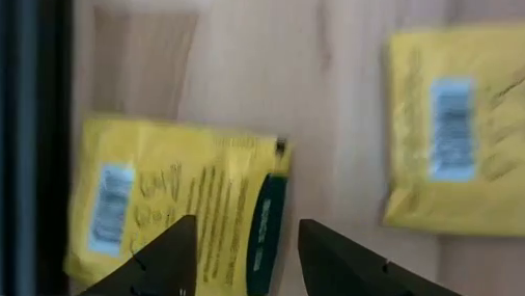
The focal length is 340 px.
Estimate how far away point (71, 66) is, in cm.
12.2
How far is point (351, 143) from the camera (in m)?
0.110
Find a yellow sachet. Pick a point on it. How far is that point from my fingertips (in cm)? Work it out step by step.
Where the fingertips would meet: pixel (253, 232), depth ≈ 11.0 cm
Yellow sachet: pixel (471, 71), depth ≈ 9.6 cm
Forward = object depth - fingertip depth = 9.6 - 11.0 = -1.4 cm
Right of the fingertips ≈ 6.2 cm
Down from the fingertips ≈ -4.8 cm
Straight-line distance = sqrt(forward^2 + right^2 + down^2) = sqrt((-1.4)^2 + 6.2^2 + (-4.8)^2) = 8.0 cm
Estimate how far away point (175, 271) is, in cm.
7.3
